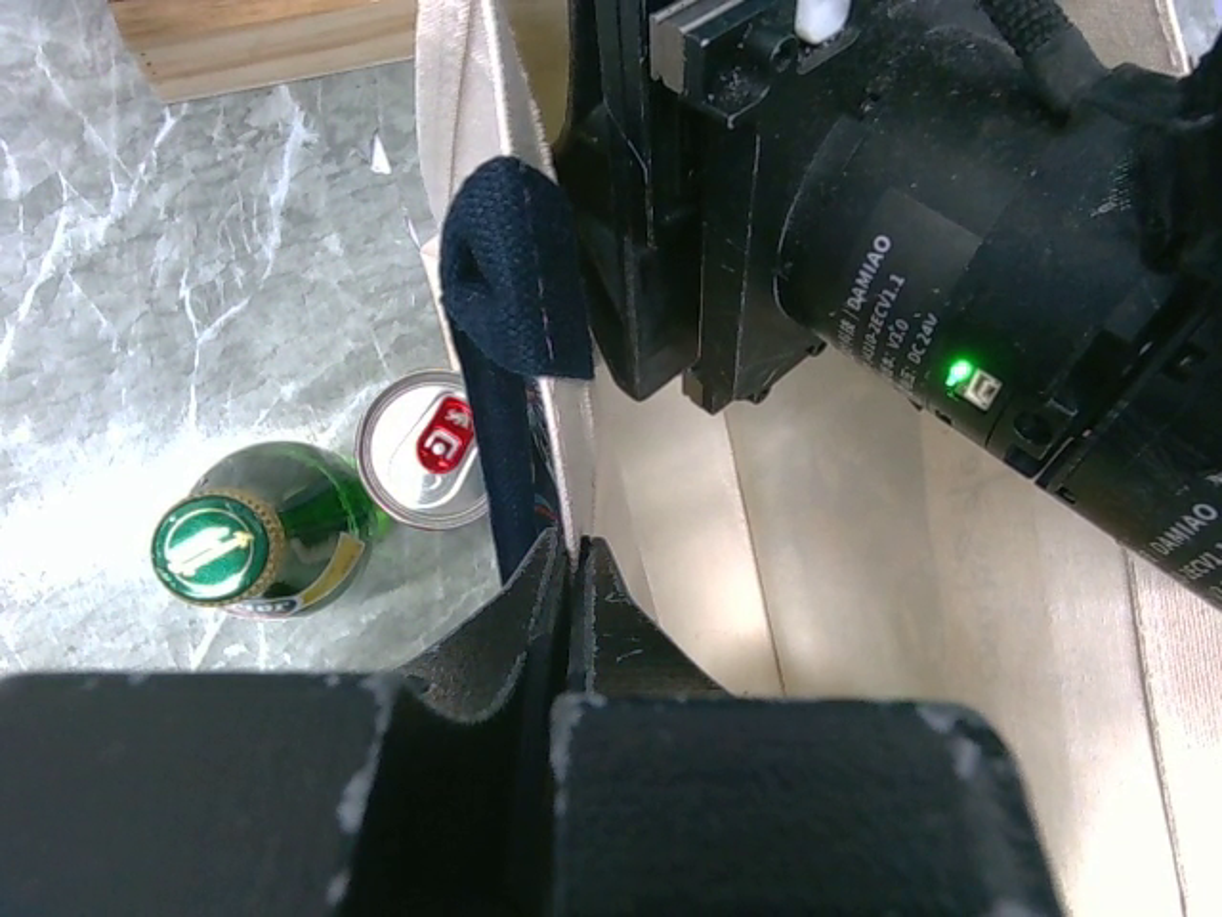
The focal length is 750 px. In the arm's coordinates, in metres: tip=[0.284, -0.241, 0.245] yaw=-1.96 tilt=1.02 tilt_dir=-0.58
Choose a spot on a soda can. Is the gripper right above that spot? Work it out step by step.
Soda can: at (430, 449)
Spot straight below the gripper: (460, 545)
Error right in the image ~ -0.024 m
Error up in the image ~ 0.031 m
Image right, in the arm's axes = (cos(yaw), sin(yaw)) = (cos(-1.96), sin(-1.96)) = (-0.379, -0.925)
Image up, in the arm's axes = (-sin(yaw), cos(yaw)) = (0.925, -0.379)
Move = error right * image right + error up * image up = -0.024 * (-0.379, -0.925) + 0.031 * (0.925, -0.379) = (0.038, 0.010) m
New position = tip + move = (0.284, -0.241) + (0.038, 0.010) = (0.322, -0.231) m
Length of the move = sqrt(0.038**2 + 0.010**2) = 0.039 m
Lined up (within 0.02 m)? 0.039 >= 0.02, so no
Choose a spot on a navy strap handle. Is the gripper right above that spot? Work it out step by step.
Navy strap handle: at (512, 287)
Spot straight below the gripper: (460, 545)
Error right in the image ~ -0.019 m (measured in the arm's xy plane; from this camera angle, the point appears right of the landing spot)
Error up in the image ~ 0.045 m
Image right, in the arm's axes = (cos(yaw), sin(yaw)) = (cos(-1.96), sin(-1.96)) = (-0.379, -0.925)
Image up, in the arm's axes = (-sin(yaw), cos(yaw)) = (0.925, -0.379)
Move = error right * image right + error up * image up = -0.019 * (-0.379, -0.925) + 0.045 * (0.925, -0.379) = (0.049, 0.001) m
New position = tip + move = (0.284, -0.241) + (0.049, 0.001) = (0.333, -0.240) m
Length of the move = sqrt(0.049**2 + 0.001**2) = 0.049 m
Lined up (within 0.02 m)? 0.049 >= 0.02, so no
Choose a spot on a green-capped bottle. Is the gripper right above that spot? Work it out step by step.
Green-capped bottle: at (239, 554)
Spot straight below the gripper: (460, 545)
Error right in the image ~ -0.070 m
Error up in the image ~ -0.002 m
Image right, in the arm's axes = (cos(yaw), sin(yaw)) = (cos(-1.96), sin(-1.96)) = (-0.379, -0.925)
Image up, in the arm's axes = (-sin(yaw), cos(yaw)) = (0.925, -0.379)
Move = error right * image right + error up * image up = -0.070 * (-0.379, -0.925) + (-0.002) * (0.925, -0.379) = (0.025, 0.066) m
New position = tip + move = (0.284, -0.241) + (0.025, 0.066) = (0.309, -0.175) m
Length of the move = sqrt(0.025**2 + 0.066**2) = 0.071 m
Lined up (within 0.02 m)? 0.071 >= 0.02, so no
